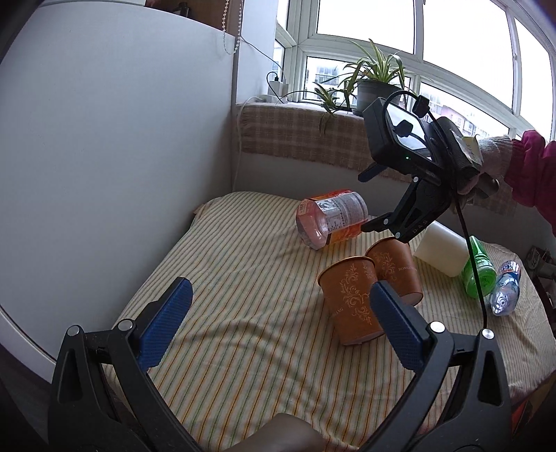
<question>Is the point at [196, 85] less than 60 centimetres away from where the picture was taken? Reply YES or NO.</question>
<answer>YES</answer>
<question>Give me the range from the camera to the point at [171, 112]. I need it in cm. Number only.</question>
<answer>30.8</answer>
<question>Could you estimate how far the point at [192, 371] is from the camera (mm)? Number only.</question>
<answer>159</answer>
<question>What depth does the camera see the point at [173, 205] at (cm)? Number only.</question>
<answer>38.6</answer>
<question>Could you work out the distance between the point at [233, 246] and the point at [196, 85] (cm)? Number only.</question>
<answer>32.4</answer>
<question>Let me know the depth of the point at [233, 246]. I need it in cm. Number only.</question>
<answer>32.8</answer>
